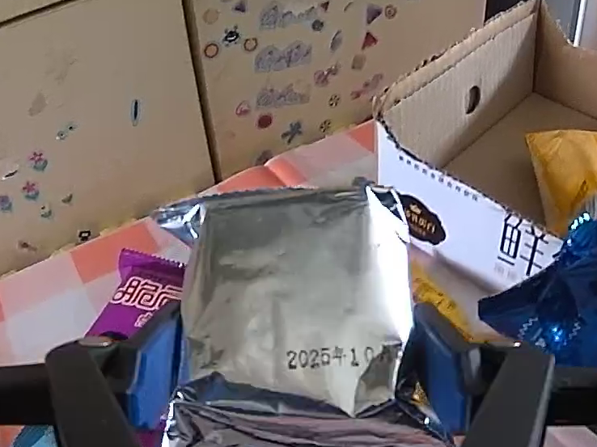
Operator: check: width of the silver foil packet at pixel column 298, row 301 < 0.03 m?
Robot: No
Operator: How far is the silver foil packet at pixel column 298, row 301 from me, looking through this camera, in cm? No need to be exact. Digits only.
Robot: 13
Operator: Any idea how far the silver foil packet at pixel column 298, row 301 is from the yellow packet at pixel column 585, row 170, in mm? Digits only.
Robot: 226
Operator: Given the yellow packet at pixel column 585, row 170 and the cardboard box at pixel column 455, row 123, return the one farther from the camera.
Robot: cardboard box
